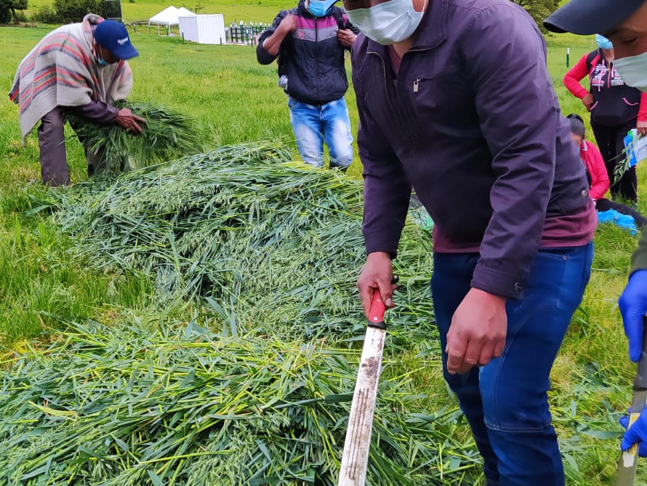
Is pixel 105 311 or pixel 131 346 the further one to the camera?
pixel 105 311

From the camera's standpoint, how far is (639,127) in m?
5.71

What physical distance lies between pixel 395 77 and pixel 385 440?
4.63 feet

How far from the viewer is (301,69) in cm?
557

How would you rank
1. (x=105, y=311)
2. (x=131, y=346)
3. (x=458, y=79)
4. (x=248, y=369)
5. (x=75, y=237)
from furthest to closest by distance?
(x=75, y=237), (x=105, y=311), (x=131, y=346), (x=248, y=369), (x=458, y=79)

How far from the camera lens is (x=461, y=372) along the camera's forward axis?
1.96m

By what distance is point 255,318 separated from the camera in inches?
151

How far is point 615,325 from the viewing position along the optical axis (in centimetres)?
405

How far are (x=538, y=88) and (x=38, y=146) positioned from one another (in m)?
6.48

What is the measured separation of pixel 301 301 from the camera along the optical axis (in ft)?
13.2

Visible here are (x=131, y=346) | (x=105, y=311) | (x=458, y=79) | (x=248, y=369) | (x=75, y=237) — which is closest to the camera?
(x=458, y=79)

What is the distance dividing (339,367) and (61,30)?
4101mm

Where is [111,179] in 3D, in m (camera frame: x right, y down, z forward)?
(-1.87, -0.56, 5.66)

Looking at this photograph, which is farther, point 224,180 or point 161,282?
point 224,180

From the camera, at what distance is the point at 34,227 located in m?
5.01

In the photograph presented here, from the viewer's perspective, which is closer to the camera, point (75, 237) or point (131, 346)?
point (131, 346)

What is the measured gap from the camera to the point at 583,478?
279cm

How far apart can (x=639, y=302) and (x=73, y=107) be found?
4.89 metres

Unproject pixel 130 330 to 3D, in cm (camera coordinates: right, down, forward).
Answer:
(-104, 46, 351)

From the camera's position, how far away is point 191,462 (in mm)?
2400

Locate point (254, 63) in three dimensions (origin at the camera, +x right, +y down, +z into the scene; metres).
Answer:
(-2.19, -5.67, 20.25)

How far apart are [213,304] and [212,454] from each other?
5.24 ft

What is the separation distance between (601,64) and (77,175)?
4970 mm
